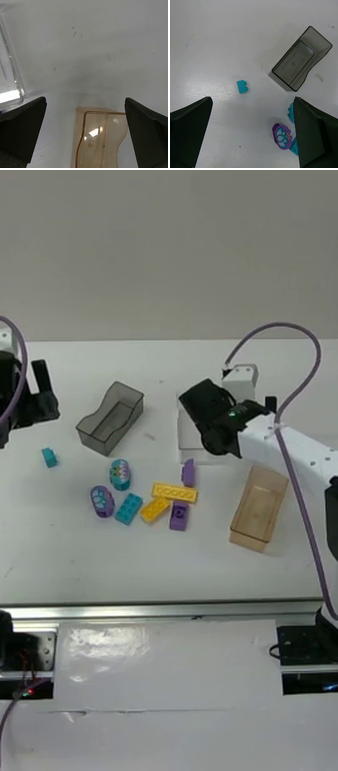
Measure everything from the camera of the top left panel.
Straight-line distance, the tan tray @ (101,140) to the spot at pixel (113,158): 5.2 cm.
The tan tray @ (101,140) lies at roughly 28.6 cm from the camera.
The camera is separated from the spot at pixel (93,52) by 28.0 cm.
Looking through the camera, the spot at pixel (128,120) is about 13.3 cm away.
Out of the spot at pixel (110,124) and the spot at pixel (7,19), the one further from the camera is the spot at pixel (110,124).
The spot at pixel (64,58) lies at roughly 26.4 cm from the camera.
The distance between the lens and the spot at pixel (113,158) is 29.5 cm.
